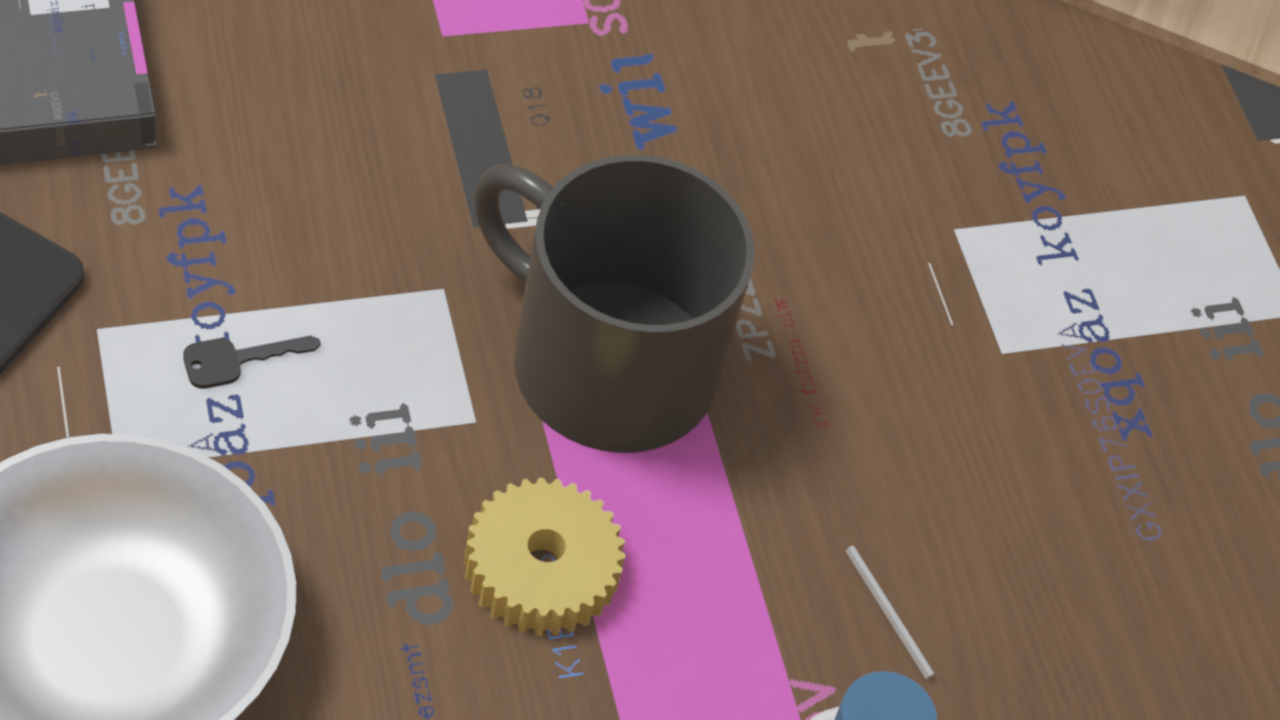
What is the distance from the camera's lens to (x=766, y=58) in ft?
3.543

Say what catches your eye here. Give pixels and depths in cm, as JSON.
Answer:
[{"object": "gear", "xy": [536, 581], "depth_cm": 89.6}, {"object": "key", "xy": [229, 359], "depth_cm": 94.7}]

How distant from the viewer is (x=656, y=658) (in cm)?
90.2

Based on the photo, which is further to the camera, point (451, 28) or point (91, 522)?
point (451, 28)

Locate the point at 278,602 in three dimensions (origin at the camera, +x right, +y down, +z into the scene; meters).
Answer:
(-0.129, 0.087, 0.866)

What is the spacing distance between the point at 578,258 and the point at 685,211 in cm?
5.2

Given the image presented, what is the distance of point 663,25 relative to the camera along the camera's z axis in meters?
1.083

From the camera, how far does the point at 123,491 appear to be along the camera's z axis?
0.894 m

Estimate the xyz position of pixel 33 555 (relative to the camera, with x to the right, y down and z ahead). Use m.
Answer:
(-0.221, 0.071, 0.883)

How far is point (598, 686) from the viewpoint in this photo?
0.893 metres

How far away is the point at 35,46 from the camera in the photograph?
0.998m

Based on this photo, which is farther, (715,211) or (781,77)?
(781,77)

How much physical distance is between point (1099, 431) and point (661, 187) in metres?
0.210

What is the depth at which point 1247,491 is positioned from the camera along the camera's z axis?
38.70 inches

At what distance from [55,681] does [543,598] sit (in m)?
0.177

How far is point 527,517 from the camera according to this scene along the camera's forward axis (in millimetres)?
911

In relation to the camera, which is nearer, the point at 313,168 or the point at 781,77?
the point at 313,168

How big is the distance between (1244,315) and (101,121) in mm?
486
